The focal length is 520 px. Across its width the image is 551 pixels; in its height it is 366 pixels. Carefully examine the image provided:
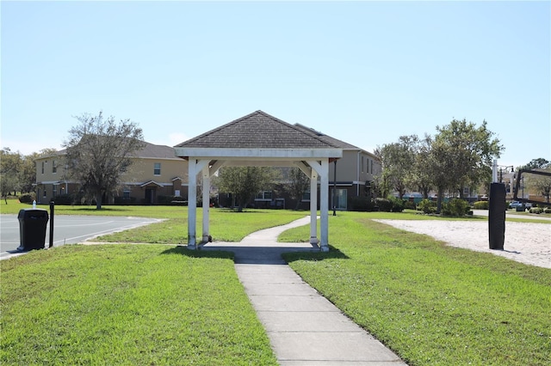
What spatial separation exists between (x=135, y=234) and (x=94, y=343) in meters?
14.0

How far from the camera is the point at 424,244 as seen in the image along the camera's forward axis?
17.9 m

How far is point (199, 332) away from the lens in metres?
6.14

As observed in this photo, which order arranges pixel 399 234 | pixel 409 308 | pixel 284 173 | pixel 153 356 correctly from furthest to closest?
1. pixel 284 173
2. pixel 399 234
3. pixel 409 308
4. pixel 153 356

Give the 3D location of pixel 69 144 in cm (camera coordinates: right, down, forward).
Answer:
(-1951, -363, 4941)

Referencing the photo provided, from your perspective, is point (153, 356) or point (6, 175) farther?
point (6, 175)

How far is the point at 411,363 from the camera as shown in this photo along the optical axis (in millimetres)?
5402

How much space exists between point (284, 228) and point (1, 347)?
64.0 ft

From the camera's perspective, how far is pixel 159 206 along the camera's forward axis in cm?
5778

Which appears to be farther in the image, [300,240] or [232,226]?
[232,226]

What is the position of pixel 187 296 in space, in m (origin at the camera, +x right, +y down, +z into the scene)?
(-1.37, 1.77, 8.10)

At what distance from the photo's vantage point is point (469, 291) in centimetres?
911

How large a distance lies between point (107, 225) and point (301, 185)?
101 feet

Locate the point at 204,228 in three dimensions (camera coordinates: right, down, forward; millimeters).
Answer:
(-2417, 1567, 17766)

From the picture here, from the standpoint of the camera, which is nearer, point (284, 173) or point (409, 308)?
point (409, 308)

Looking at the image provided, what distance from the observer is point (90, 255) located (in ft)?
42.6

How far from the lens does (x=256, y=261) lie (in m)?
13.2

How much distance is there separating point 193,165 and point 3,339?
9.99 m

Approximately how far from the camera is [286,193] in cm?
5688

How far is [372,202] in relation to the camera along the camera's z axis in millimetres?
52812

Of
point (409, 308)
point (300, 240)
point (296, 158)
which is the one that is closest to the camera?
point (409, 308)

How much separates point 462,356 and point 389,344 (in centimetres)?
81

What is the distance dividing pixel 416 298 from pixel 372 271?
2.89m
